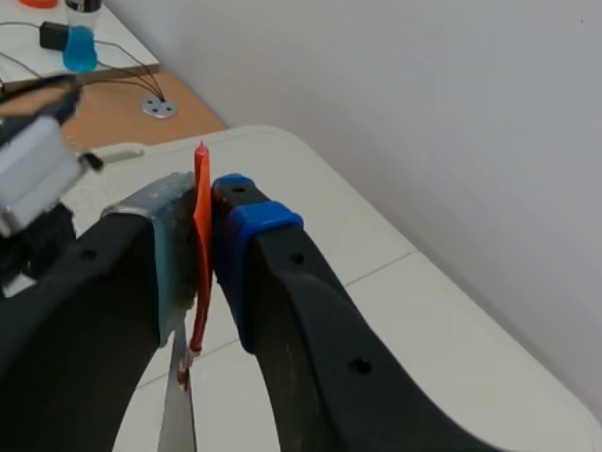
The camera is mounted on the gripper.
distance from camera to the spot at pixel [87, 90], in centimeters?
103.8

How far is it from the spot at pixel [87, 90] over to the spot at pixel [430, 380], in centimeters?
85.5

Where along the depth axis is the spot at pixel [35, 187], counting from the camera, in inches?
7.5

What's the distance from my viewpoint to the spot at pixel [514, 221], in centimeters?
70.1

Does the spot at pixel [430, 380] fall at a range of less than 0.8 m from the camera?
Yes

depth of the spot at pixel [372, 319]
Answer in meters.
0.560

